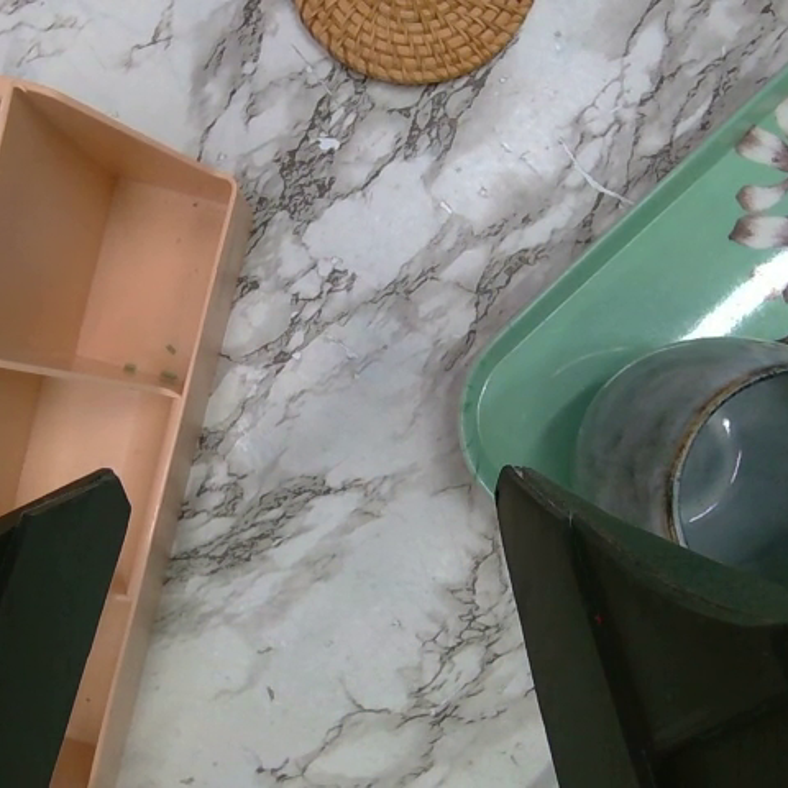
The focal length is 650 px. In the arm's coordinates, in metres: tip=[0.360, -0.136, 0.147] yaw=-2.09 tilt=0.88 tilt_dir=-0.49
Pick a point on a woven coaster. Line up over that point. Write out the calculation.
Woven coaster: at (409, 41)
Spot straight below the gripper: (331, 448)
Offset right in the image ≈ 0.034 m
Offset up in the image ≈ 0.169 m
Image right, in the arm's axes = (cos(yaw), sin(yaw)) = (cos(-2.09), sin(-2.09)) = (-0.496, -0.868)
Image up, in the arm's axes = (-sin(yaw), cos(yaw)) = (0.868, -0.496)
Move = offset right · image right + offset up · image up = 0.034 · (-0.496, -0.868) + 0.169 · (0.868, -0.496) = (0.130, -0.113) m
Target = tip + move = (0.360, -0.136) + (0.130, -0.113) = (0.490, -0.249) m
Distance to move = √(0.130² + (-0.113)²) = 0.172 m
Lined up already (within 0.02 m)? 0.172 ≥ 0.02, so no
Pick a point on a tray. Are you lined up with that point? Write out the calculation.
Tray: at (741, 247)
Spot straight below the gripper: (331, 448)
Offset right in the image ≈ 0.174 m
Offset up in the image ≈ 0.084 m
Image right, in the arm's axes = (cos(yaw), sin(yaw)) = (cos(-2.09), sin(-2.09)) = (-0.496, -0.868)
Image up, in the arm's axes = (-sin(yaw), cos(yaw)) = (0.868, -0.496)
Move = offset right · image right + offset up · image up = 0.174 · (-0.496, -0.868) + 0.084 · (0.868, -0.496) = (-0.013, -0.193) m
Target = tip + move = (0.360, -0.136) + (-0.013, -0.193) = (0.347, -0.329) m
Distance to move = √((-0.013)² + (-0.193)²) = 0.193 m
Lined up (within 0.02 m)? 0.193 ≥ 0.02, so no
